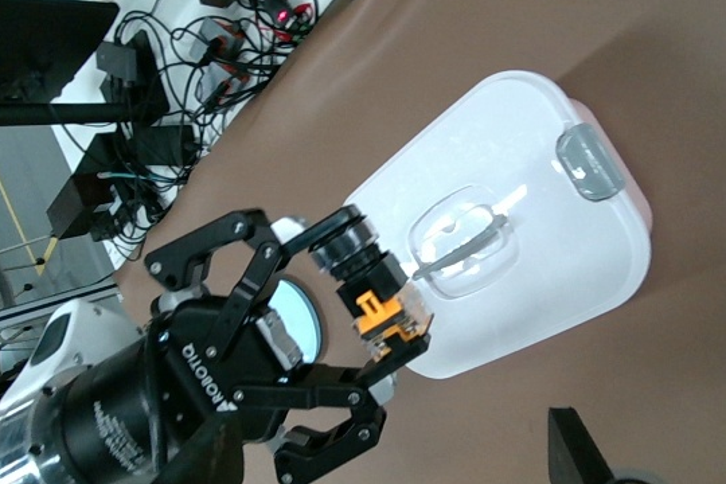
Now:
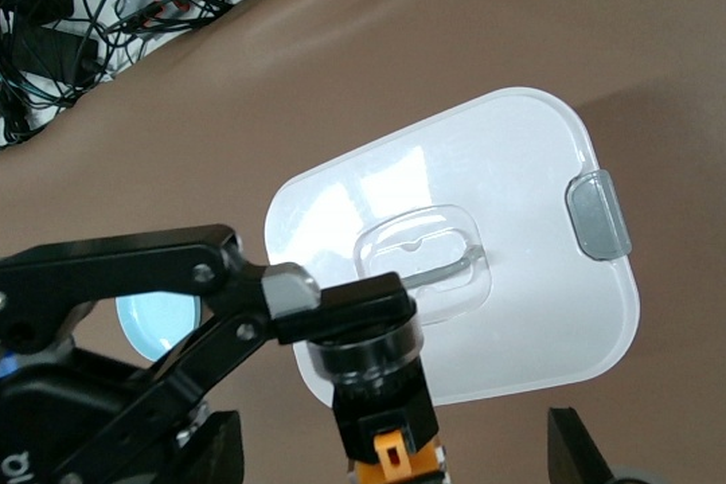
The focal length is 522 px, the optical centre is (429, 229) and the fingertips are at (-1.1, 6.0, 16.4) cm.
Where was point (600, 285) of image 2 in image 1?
[605, 222]
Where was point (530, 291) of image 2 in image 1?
[550, 241]
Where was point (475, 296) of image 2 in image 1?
[509, 257]
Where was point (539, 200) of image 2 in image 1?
[538, 163]
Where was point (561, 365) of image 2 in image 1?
[590, 298]
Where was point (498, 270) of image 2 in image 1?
[521, 231]
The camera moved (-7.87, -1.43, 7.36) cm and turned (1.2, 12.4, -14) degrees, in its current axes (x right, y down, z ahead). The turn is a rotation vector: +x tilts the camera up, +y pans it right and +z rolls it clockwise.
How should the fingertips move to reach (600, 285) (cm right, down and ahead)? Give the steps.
In image 1: (605, 222)
Lens distortion: small
Corrected for the turn = (605, 222) rotated by (-1.2, -12.4, 14) degrees = (483, 260)
Shift in x = 483 - 600 = -117 px
Pixels from centre = 483 - 429 = 54 px
Depth = (focal length * move right - pixels from centre * move ahead) / shift = (522 * (-7.87) - 54 * 7.36) / (-117) = (-4108.14 - 397.44) / (-117) = -4505.58 / (-117) = 38.5 cm
Right of the camera = (x - centre x) * depth / focal length = (600 - 429) * 38.5 / 522 = 12.6 cm
Down from the camera = (y - centre y) * depth / focal length = (285 - 229) * 38.5 / 522 = 4.1 cm
From the fingertips = (right, down, depth) - fingertips = (12.6, 4.1, 38.5) - (-1.1, 6.0, 16.4) = (13.7, -1.9, 22.1) cm
If I closed now, would that point be between the fingertips? no
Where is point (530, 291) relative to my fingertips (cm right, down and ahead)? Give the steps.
In image 1: (550, 241)
Lens distortion: small
Corrected for the turn = (550, 241) rotated by (-1.2, -12.4, 14) degrees = (428, 266)
Shift in x = 428 - 530 = -102 px
Pixels from centre = 428 - 429 = -1 px
Depth = (focal length * move right - pixels from centre * move ahead) / shift = (522 * (-7.87) - (-1) * 7.36) / (-102) = (-4108.14 - (-7.36)) / (-102) = -4100.78 / (-102) = 40.2 cm
Right of the camera = (x - centre x) * depth / focal length = (530 - 429) * 40.2 / 522 = 7.8 cm
Down from the camera = (y - centre y) * depth / focal length = (291 - 229) * 40.2 / 522 = 4.8 cm
From the fingertips = (right, down, depth) - fingertips = (7.8, 4.8, 40.2) - (-1.1, 6.0, 16.4) = (8.9, -1.2, 23.8) cm
If I closed now, would that point be between the fingertips? no
